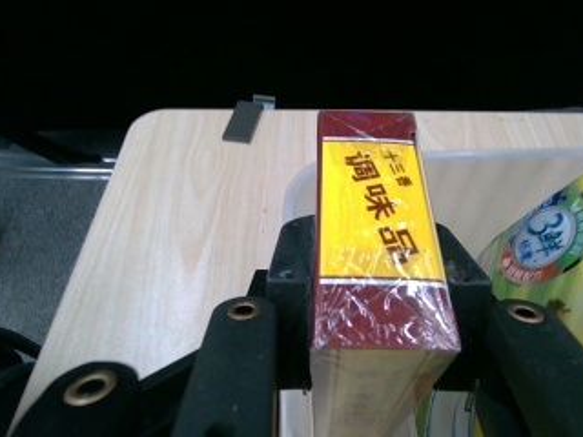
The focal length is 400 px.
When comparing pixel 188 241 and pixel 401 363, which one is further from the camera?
pixel 188 241

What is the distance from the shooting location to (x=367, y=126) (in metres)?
0.092

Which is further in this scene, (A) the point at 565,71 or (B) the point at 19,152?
(B) the point at 19,152

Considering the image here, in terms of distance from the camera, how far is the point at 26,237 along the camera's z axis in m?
1.027

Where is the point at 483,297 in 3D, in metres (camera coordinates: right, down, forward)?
(0.036, 0.015, 0.072)

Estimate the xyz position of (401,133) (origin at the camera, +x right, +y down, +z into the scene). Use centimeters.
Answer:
(2.6, -2.0, 9.0)

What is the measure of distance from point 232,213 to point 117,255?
0.072 metres

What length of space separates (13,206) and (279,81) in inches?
31.27

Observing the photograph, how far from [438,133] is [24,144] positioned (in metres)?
1.124

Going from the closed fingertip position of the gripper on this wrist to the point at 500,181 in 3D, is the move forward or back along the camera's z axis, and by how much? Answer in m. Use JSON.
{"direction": "forward", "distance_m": 0.060}

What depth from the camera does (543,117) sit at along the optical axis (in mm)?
309

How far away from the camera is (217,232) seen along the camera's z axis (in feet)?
0.835

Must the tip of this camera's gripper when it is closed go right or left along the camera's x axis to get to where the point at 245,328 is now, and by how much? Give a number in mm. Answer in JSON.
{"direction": "left", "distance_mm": 25}

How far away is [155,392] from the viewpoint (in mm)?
65

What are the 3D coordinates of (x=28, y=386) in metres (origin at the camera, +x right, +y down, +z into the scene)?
(-0.128, 0.082, 0.203)

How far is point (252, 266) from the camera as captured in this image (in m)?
0.239

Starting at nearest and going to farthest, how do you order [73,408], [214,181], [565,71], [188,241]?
[73,408] → [188,241] → [214,181] → [565,71]

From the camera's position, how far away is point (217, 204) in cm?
26.7

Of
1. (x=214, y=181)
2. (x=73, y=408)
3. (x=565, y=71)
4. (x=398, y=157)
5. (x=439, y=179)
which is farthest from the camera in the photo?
(x=565, y=71)

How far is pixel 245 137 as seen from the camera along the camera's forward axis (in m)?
0.302

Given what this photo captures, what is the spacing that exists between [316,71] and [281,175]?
21.83 inches

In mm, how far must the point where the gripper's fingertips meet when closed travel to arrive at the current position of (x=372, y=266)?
43

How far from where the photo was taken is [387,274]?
6.8 centimetres

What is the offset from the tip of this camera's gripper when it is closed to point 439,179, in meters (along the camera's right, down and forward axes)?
(0.048, -0.024, 0.059)

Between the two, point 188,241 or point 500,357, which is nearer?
point 500,357

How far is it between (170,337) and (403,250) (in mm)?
177

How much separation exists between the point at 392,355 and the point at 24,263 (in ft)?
3.705
